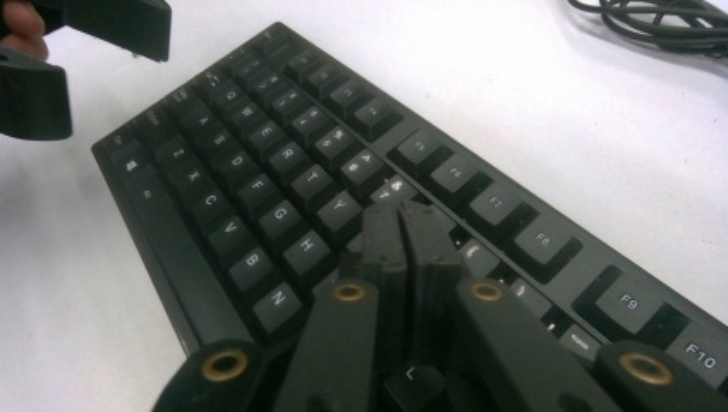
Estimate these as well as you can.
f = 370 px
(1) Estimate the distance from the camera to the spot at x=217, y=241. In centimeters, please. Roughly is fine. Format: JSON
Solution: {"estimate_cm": 14}
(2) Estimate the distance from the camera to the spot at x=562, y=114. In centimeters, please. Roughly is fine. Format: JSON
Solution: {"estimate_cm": 17}
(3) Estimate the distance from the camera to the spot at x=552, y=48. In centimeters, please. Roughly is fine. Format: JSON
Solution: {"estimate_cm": 19}
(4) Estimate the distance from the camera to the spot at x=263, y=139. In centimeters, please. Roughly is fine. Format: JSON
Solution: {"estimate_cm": 17}
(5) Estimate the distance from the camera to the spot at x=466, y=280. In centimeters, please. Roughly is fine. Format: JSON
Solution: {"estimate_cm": 7}
